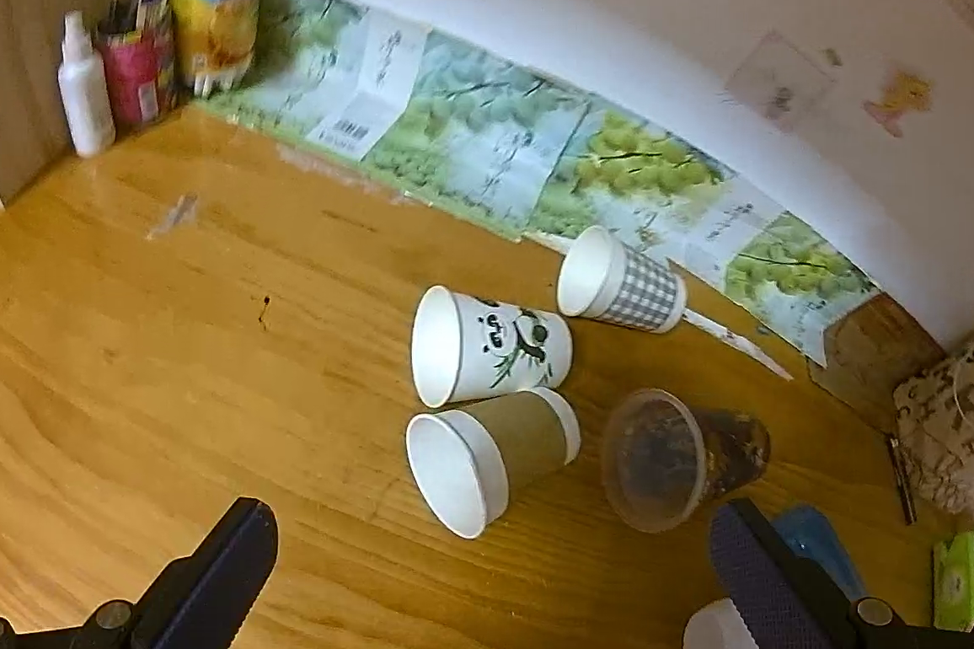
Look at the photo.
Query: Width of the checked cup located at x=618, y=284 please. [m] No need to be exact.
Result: The checked cup located at x=618, y=284: about 0.06 m.
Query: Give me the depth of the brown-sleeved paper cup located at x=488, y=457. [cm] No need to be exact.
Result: Its depth is about 26 cm.
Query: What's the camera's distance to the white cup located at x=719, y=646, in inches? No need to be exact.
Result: Looks like 10 in.
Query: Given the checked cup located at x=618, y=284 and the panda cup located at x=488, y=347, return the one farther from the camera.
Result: The farther one is the checked cup.
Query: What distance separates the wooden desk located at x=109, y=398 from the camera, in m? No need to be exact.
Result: Its depth is about 0.26 m.
